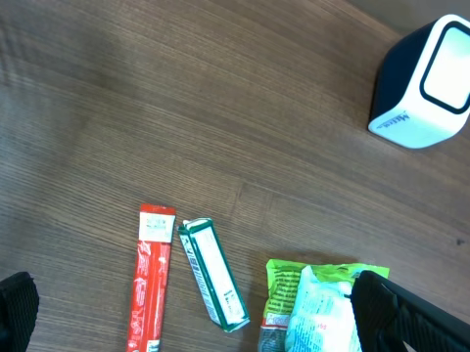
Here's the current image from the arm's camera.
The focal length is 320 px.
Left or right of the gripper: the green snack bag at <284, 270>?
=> Right.
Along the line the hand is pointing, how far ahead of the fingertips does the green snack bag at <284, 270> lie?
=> 17 cm.
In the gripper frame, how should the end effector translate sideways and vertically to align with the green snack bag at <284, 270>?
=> Right 9 cm, then down 14 cm.
